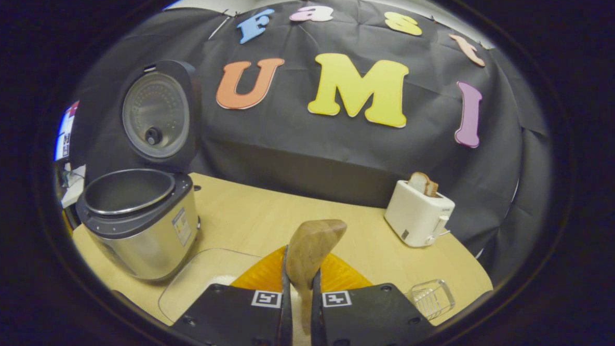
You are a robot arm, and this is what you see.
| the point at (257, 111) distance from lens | 69.6 centimeters |
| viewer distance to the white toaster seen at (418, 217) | 37.7 centimeters |
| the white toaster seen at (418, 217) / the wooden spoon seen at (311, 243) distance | 42.6 centimeters |
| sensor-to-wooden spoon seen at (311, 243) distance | 8.9 centimeters |
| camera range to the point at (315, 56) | 59.8 centimeters |
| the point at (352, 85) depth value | 57.0 centimeters |
